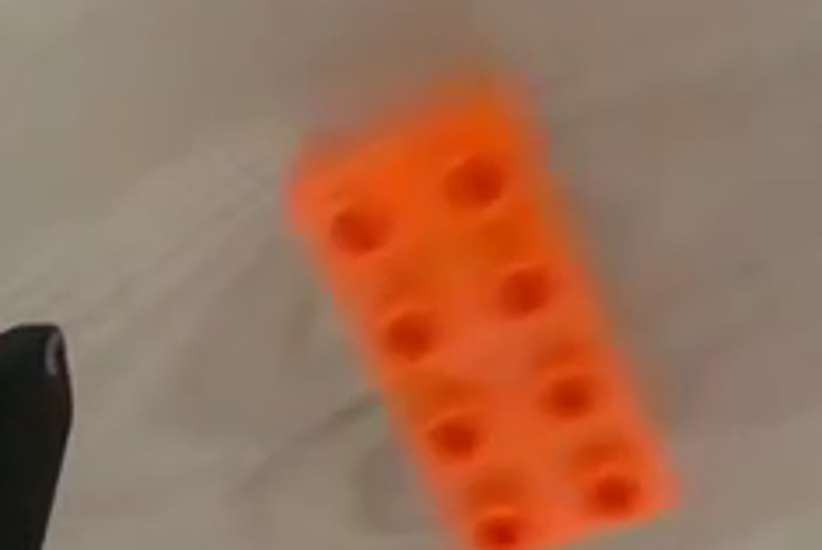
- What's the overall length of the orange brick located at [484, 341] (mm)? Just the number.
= 65
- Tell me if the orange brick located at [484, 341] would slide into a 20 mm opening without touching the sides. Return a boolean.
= False
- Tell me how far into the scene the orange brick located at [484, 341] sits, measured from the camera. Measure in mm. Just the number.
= 151
